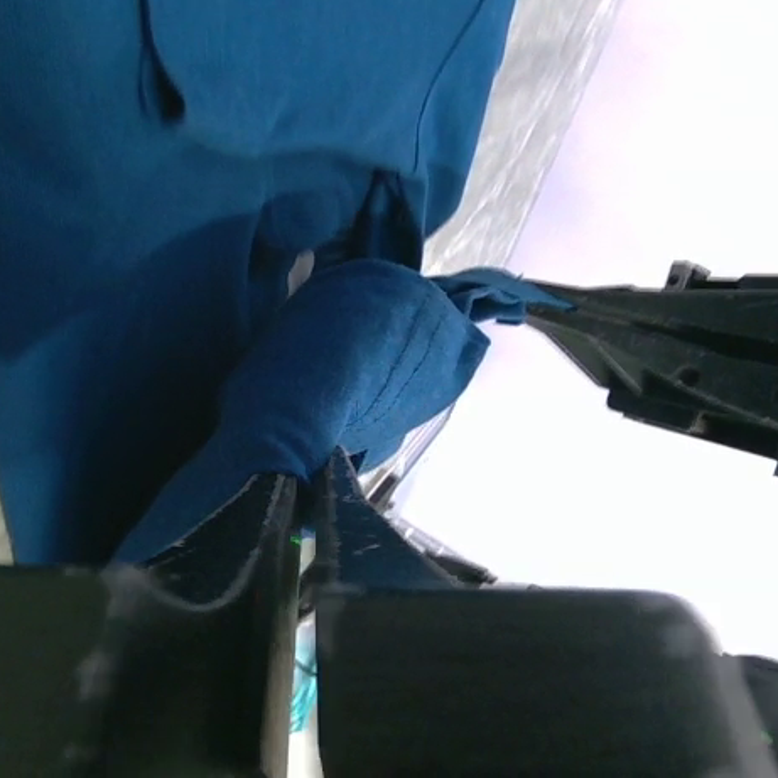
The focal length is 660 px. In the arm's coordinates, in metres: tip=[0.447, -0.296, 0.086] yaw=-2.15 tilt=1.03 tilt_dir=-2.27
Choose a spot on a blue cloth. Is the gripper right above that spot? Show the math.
Blue cloth: pixel (157, 132)
Spot straight below the gripper: (114, 341)
Error right in the image ≈ 0.027 m
Error up in the image ≈ 0.046 m
Image right, in the arm's axes = (cos(yaw), sin(yaw)) = (cos(-2.15), sin(-2.15)) = (-0.547, -0.837)
Image up, in the arm's axes = (-sin(yaw), cos(yaw)) = (0.837, -0.547)
Move = error right × image right + error up × image up = 0.027 × (-0.547, -0.837) + 0.046 × (0.837, -0.547) = (0.024, -0.048) m
Target = tip + move = (0.447, -0.296) + (0.024, -0.048) = (0.471, -0.344) m
Length of the move = √(0.024² + (-0.048)²) = 0.054 m
Lined up (within 0.02 m)? 0.054 ≥ 0.02, so no
